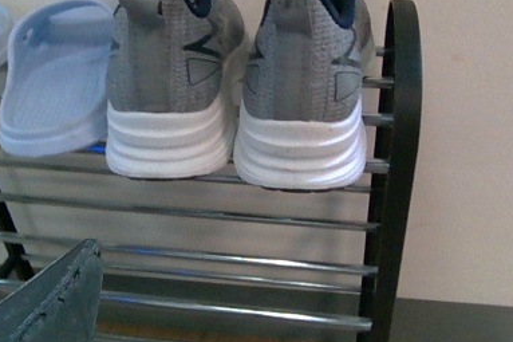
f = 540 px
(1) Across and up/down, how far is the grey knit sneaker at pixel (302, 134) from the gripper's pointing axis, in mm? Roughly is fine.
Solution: right by 4, down by 78
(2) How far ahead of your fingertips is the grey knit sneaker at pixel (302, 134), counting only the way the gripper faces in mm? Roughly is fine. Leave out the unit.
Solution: 184
